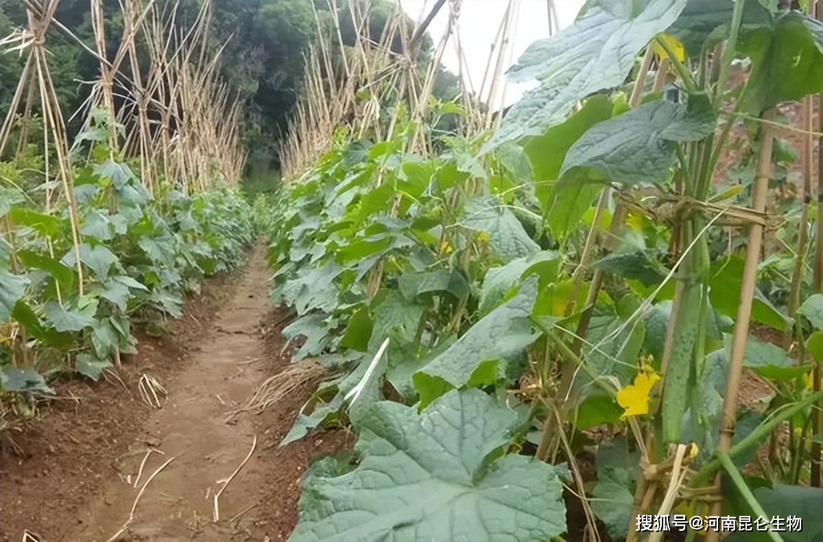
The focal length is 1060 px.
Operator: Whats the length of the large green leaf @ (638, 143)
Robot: around 0.19 meters
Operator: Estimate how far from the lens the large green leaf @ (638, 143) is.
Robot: Somewhere near 1.22 meters.
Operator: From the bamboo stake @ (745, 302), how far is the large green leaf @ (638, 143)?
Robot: They're about 0.22 meters apart.
